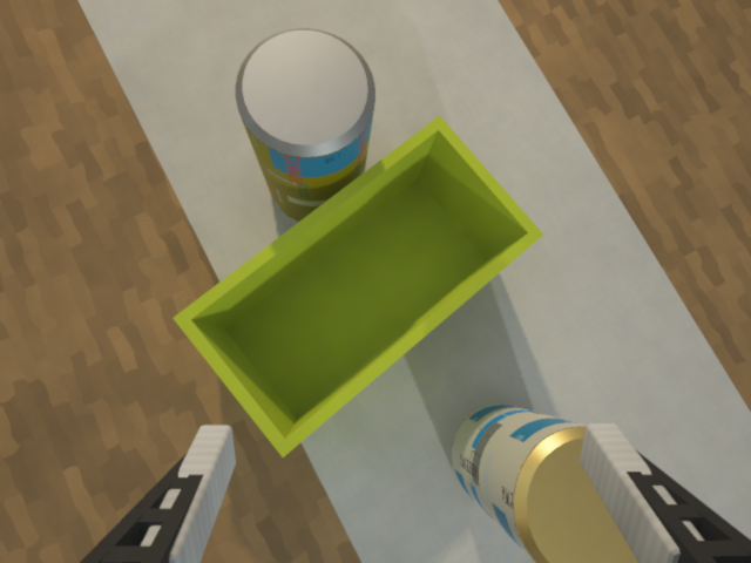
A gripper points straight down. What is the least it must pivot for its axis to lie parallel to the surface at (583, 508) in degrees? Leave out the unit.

90

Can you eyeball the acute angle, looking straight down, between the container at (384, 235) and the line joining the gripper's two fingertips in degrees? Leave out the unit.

40

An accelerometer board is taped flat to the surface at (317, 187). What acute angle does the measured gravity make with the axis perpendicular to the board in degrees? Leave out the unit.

90

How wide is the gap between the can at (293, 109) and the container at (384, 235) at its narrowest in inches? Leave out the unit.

0.2

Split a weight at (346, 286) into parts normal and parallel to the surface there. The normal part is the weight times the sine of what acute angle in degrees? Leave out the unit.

90

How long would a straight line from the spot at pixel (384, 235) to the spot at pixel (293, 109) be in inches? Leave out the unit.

5.1

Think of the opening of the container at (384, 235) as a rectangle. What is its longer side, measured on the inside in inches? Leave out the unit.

6.6

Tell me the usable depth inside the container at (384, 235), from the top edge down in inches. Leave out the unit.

3.0

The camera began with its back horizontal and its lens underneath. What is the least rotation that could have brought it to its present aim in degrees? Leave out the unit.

10

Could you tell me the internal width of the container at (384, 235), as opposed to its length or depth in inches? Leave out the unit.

3.0

